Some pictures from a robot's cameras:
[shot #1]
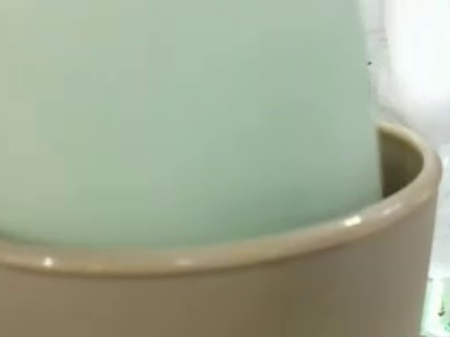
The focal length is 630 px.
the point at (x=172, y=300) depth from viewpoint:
6.7 cm.
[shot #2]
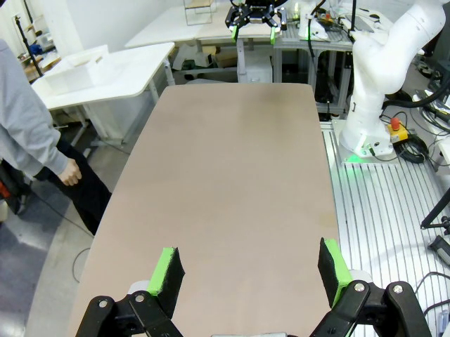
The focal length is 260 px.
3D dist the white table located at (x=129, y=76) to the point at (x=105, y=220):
86.6 cm.
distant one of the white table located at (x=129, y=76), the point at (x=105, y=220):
The white table located at (x=129, y=76).
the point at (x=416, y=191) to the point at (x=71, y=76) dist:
166.7 cm.
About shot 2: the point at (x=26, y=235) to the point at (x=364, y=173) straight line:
241.3 cm.
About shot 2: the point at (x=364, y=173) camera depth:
80.2 cm.
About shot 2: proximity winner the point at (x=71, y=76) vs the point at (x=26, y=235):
The point at (x=71, y=76).
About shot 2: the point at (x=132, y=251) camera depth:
56.2 cm.
